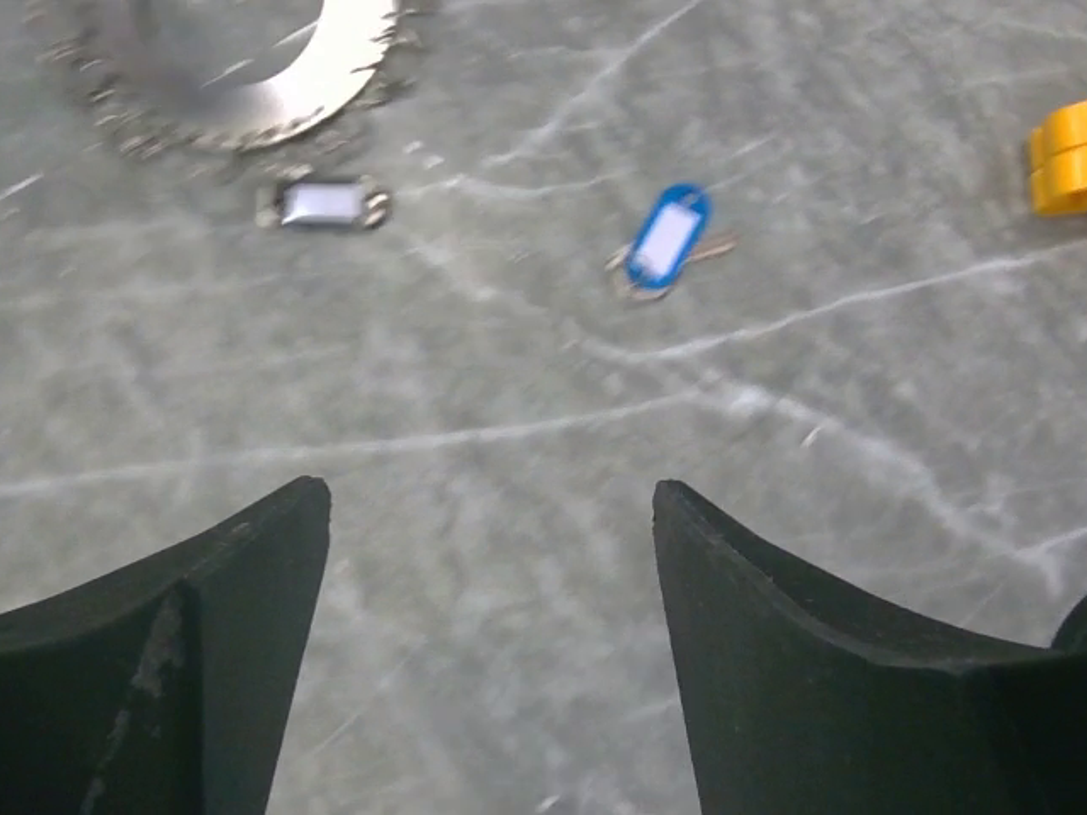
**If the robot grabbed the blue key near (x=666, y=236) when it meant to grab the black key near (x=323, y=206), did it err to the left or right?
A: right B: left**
A: right

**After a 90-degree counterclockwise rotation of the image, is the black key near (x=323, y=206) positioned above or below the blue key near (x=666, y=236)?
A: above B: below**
B: below

